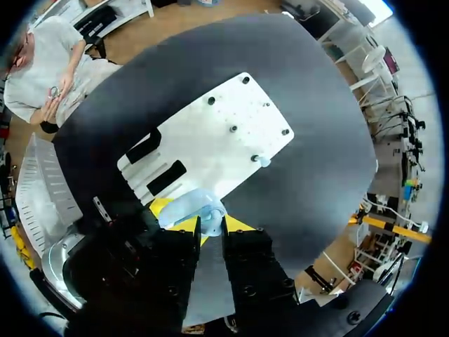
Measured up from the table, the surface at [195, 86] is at 0.000 m.
